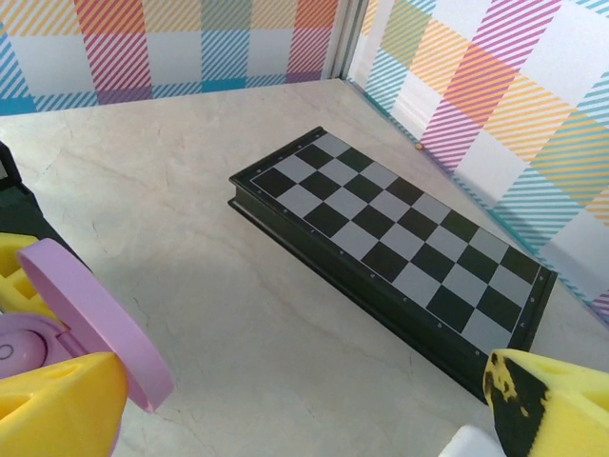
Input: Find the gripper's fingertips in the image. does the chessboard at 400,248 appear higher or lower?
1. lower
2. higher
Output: 2
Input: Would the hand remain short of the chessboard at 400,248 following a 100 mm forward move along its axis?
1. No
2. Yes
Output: 2
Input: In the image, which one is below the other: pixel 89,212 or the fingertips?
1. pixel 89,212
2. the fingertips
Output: 2
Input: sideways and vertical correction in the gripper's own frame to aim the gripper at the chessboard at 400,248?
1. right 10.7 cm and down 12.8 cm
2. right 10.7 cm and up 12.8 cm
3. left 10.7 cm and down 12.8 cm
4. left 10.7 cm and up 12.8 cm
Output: 1
